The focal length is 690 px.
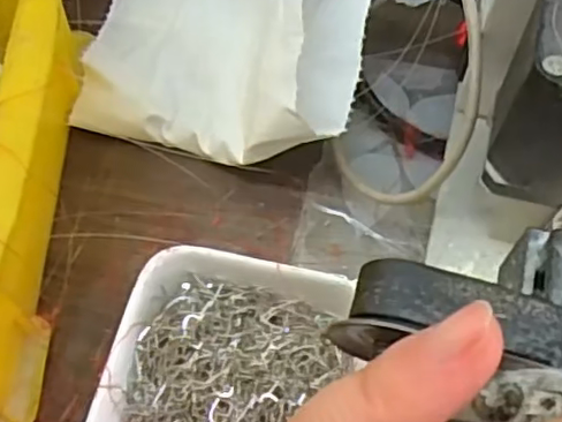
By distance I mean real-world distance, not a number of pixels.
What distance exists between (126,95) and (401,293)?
199mm

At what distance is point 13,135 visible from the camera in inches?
8.13

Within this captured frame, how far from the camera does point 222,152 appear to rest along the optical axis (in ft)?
0.910

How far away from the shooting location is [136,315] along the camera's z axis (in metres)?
0.229

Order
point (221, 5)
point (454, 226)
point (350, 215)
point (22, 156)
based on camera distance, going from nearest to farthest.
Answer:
point (22, 156)
point (454, 226)
point (350, 215)
point (221, 5)

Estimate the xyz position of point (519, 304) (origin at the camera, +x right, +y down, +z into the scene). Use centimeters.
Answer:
(4.0, 1.6, 11.7)

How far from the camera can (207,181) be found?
0.926ft

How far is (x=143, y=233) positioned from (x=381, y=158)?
10.1 cm

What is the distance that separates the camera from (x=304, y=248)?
268 millimetres

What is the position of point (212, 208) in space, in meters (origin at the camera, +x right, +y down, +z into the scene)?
(-0.027, -0.001, 0.278)

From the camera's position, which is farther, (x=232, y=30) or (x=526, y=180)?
(x=232, y=30)

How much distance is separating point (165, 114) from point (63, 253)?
67 millimetres

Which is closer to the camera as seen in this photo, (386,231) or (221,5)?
(386,231)

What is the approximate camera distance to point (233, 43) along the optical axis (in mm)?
298

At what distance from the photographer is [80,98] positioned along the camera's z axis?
11.34 inches

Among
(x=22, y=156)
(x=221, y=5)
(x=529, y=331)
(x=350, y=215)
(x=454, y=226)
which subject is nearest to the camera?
(x=529, y=331)

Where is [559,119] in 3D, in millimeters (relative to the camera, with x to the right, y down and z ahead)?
(73, -24, 180)

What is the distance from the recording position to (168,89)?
0.951ft

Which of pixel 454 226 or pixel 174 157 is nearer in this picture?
pixel 454 226

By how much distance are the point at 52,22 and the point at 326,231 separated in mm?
124

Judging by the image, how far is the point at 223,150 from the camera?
276 millimetres

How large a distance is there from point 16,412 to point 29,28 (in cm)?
12.6

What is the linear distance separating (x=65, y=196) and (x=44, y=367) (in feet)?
0.232
